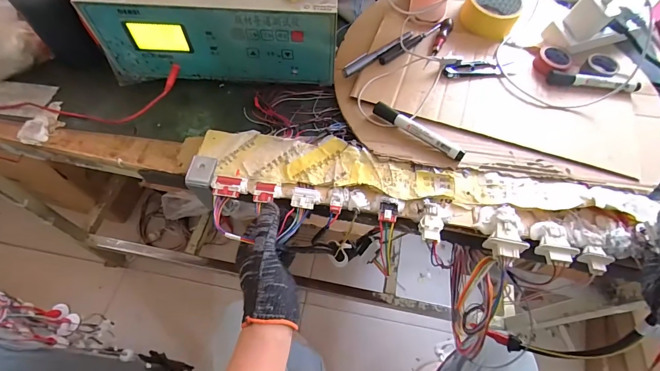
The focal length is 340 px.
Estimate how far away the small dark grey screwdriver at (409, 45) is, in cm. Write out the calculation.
Opposite edges: (379, 61), (440, 23)
True size parallel to the image plane: about 11.4 cm
Size in the image = sqrt((440 - 379)^2 + (61 - 23)^2) = 72 px
Distance from the camera = focal length * true size / size in the image = 340 * 11.4 / 72 = 53.8 cm
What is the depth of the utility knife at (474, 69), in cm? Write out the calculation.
Opposite edges: (441, 71), (515, 67)
True size parallel to the image plane: about 11.1 cm
Size in the image = sqrt((515 - 441)^2 + (71 - 67)^2) = 74 px
Distance from the camera = focal length * true size / size in the image = 340 * 11.1 / 74 = 51.0 cm
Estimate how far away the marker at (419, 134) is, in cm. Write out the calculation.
Opposite edges: (373, 106), (463, 157)
True size parallel to the image plane: about 13.6 cm
Size in the image = sqrt((463 - 373)^2 + (157 - 106)^2) = 103 px
Distance from the camera = focal length * true size / size in the image = 340 * 13.6 / 103 = 44.9 cm
